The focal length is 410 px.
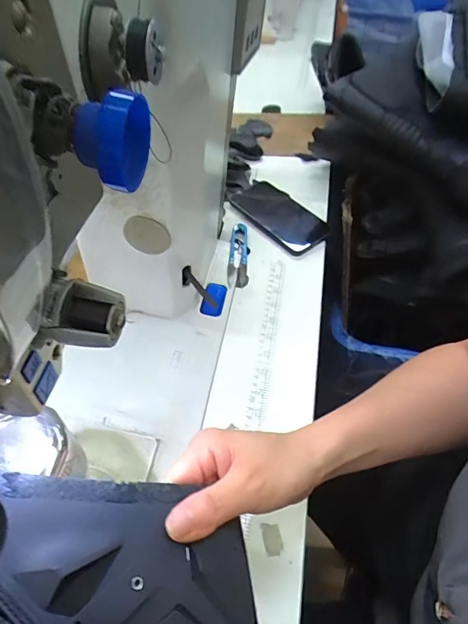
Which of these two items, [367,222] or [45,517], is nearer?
[45,517]

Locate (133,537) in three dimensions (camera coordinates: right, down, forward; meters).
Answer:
(-0.054, 0.121, 0.218)

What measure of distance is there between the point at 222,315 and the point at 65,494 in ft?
1.04

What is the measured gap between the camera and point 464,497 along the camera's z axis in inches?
10.38

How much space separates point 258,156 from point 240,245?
8.97 inches

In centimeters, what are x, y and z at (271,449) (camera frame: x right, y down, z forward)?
(2.5, 9.0, 26.5)

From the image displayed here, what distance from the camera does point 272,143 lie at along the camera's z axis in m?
0.78

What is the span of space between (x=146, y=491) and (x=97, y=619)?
2.40 inches

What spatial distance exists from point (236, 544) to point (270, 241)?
0.43m

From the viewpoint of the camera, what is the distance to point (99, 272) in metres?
0.46

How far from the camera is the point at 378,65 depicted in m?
0.62

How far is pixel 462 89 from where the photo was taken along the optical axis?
1.510 ft

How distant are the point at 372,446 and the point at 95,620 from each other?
212 mm

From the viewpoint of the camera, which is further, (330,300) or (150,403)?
(330,300)

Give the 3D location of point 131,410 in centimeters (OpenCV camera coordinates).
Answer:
(-10.9, 10.6, 43.4)

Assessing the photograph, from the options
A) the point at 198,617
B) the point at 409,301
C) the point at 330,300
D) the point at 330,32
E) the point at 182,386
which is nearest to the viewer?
the point at 198,617

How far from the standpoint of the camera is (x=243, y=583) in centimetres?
22.6

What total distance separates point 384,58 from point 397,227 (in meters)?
0.25

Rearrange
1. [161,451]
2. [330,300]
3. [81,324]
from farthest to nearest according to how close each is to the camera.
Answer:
[330,300], [161,451], [81,324]

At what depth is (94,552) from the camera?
0.21 meters

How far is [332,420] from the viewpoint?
31.4 centimetres

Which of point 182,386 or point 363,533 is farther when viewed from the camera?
point 363,533

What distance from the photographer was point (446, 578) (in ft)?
0.84
